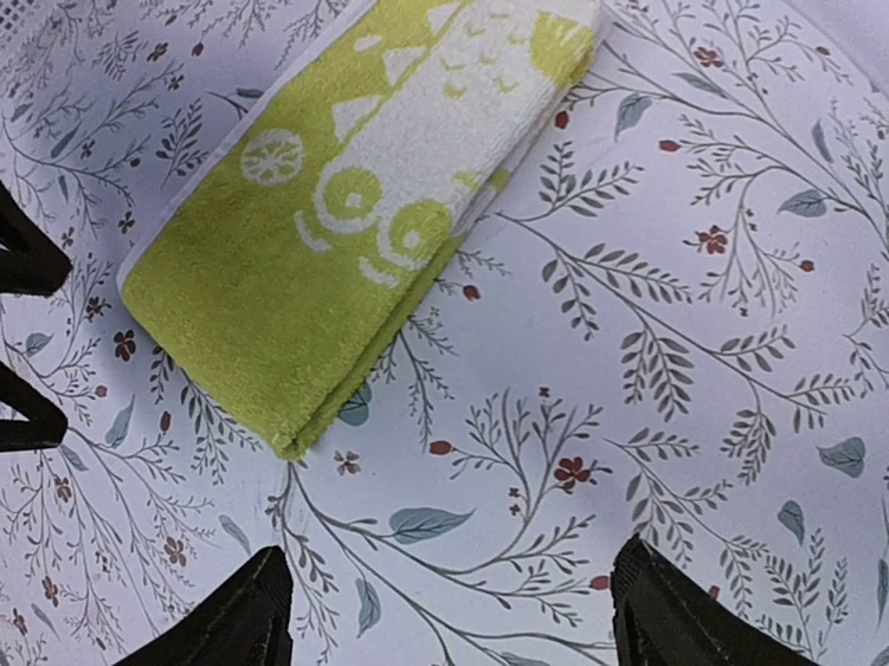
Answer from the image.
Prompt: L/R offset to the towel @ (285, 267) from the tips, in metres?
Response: 0.066 metres left

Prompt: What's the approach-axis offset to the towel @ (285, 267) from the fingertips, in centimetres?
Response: approx. 11.4 centimetres

